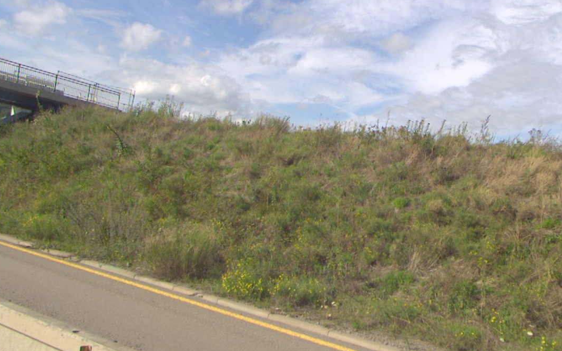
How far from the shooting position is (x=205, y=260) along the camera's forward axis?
9013 mm

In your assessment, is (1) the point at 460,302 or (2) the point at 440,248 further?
(2) the point at 440,248

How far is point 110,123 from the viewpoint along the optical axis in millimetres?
25403

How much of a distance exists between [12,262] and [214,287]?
3505 millimetres

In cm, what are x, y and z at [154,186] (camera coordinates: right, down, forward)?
(-384, 36, 1698)

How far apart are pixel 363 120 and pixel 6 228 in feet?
37.6

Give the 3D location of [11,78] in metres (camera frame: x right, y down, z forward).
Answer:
(-18.18, -6.33, 39.82)

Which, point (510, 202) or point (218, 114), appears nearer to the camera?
point (510, 202)

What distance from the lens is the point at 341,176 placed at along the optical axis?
46.8 feet

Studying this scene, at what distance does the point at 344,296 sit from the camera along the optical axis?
26.5 ft

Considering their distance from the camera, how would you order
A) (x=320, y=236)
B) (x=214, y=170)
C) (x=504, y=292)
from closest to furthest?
1. (x=504, y=292)
2. (x=320, y=236)
3. (x=214, y=170)

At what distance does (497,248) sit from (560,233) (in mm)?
1461

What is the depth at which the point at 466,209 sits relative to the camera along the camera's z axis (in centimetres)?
1069

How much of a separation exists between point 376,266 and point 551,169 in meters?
4.90

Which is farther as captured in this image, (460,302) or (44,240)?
(44,240)

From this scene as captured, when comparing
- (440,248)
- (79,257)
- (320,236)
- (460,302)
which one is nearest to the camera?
(460,302)

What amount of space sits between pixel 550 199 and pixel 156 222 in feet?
30.5

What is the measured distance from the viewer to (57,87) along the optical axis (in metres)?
42.0

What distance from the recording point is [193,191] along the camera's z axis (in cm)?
1596

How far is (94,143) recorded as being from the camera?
76.9ft

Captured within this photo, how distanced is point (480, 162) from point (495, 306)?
6088 mm

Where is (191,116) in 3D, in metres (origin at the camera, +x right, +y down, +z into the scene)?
(-4.40, -2.80, 27.55)

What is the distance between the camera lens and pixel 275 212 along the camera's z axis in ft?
42.0
